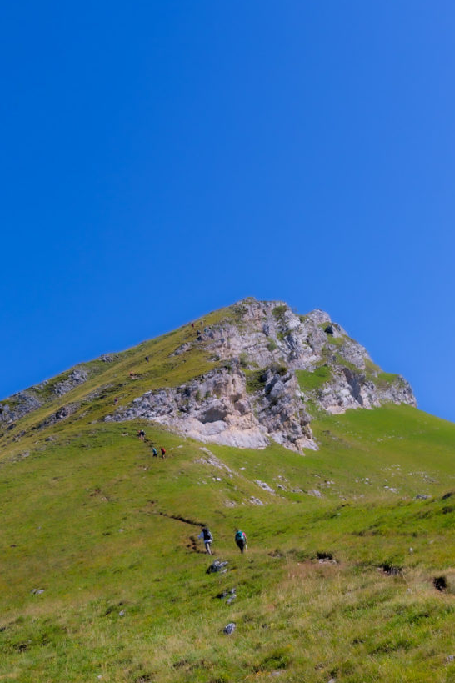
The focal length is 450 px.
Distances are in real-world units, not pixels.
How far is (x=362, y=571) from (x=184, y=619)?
9.07m

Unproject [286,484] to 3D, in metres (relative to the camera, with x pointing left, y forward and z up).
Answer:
(-8.20, 63.61, -20.41)

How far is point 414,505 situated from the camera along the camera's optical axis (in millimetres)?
30782

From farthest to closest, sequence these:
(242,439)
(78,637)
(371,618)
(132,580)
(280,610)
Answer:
(242,439) > (132,580) > (78,637) > (280,610) > (371,618)

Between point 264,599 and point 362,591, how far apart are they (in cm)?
527

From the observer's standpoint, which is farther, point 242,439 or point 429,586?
point 242,439

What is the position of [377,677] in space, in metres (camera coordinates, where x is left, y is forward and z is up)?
(-3.82, 11.59, -8.62)

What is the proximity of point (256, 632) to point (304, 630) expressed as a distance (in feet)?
7.54

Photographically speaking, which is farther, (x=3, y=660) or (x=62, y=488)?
(x=62, y=488)

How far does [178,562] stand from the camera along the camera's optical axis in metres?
33.3

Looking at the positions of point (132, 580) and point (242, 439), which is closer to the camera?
point (132, 580)

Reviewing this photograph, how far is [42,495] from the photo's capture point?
52412 millimetres

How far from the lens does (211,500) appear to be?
46.1 meters

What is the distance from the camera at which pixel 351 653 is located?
44.2 feet

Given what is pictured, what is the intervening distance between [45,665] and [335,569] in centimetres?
1440

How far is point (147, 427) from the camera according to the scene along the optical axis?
7117 centimetres

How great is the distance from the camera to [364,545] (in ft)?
84.9

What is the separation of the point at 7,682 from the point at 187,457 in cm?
3995

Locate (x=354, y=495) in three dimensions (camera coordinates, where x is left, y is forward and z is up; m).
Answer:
(-17.90, 64.18, -22.21)

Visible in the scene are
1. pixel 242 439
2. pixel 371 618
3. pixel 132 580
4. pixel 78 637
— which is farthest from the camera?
pixel 242 439

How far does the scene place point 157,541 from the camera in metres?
38.4

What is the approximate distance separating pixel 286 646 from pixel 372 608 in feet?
11.8

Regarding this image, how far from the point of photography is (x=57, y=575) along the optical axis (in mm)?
35834
